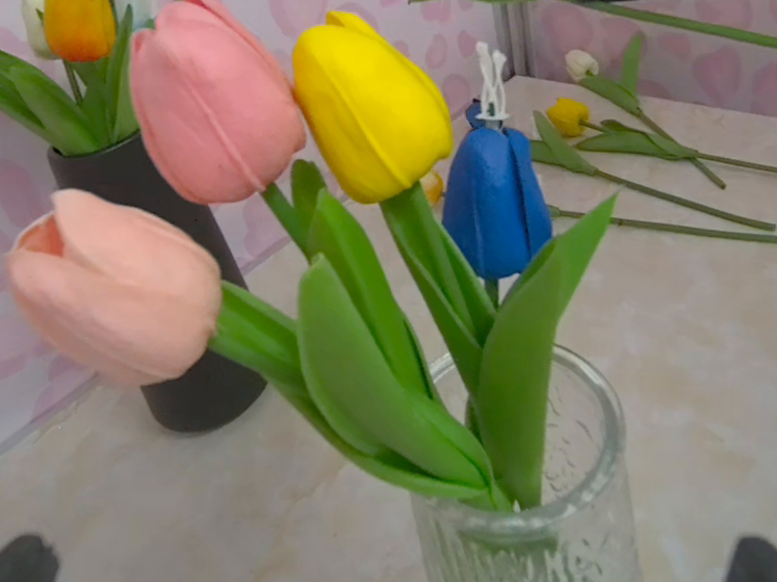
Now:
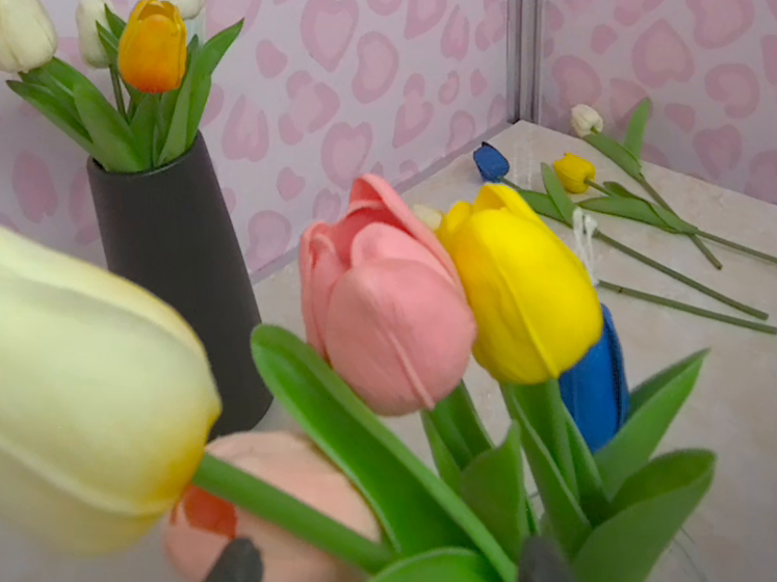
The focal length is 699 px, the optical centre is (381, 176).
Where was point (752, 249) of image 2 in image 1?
[756, 164]
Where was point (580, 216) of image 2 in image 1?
[579, 158]
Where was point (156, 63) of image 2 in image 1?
[79, 30]
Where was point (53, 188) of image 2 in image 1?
[37, 193]
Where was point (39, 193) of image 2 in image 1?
[23, 200]
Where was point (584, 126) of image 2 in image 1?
[578, 71]
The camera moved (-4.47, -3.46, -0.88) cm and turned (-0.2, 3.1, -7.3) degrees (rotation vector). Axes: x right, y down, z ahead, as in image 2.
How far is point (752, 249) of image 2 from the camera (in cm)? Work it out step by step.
Match in image 1: (756, 164)
Lens distortion: small
With the camera's turn undone = (756, 164) rotated by (0.2, -3.1, 7.3) degrees = (707, 206)
Parallax in x = 707 - 752 = -45 px
Pixels from centre = 707 - 381 = 326 px
Depth = (focal length * move right - pixels from centre * move ahead) / parallax = (699 * (-4.47) - 326 * (-0.88)) / (-45) = (-3124.53 - (-286.88)) / (-45) = -2837.65 / (-45) = 63.1 cm
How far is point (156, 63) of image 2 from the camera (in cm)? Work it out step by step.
Match in image 1: (79, 30)
Lens distortion: small, but non-square pixels can throw off triangulation
Estimated depth ~ 33.4 cm
